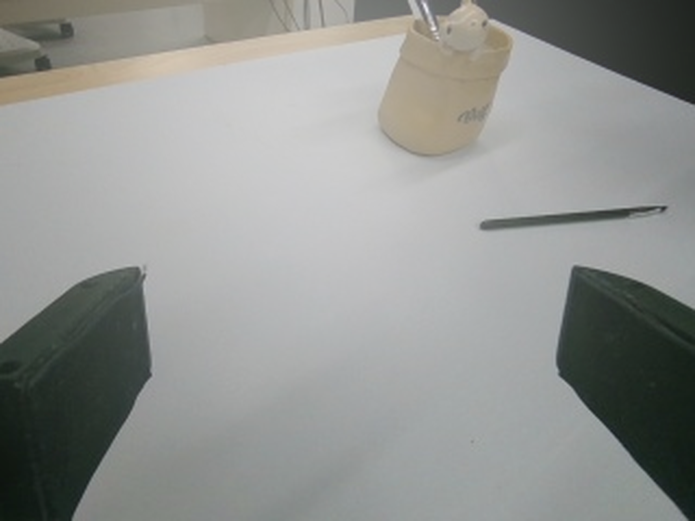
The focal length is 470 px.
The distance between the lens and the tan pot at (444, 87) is 32.4 cm.
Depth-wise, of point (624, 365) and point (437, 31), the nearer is point (624, 365).
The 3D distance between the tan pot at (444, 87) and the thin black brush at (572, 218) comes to 12.1 cm.
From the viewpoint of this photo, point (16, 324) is 20.0 cm away.
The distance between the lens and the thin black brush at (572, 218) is 32.4 cm.
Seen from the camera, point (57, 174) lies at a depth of 27.9 cm.
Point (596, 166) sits 38.7 cm from the camera.
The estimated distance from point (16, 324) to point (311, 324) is 13.5 cm.
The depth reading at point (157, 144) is 31.9 cm.
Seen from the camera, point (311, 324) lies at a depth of 22.9 cm.
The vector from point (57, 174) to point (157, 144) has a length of 6.8 cm.
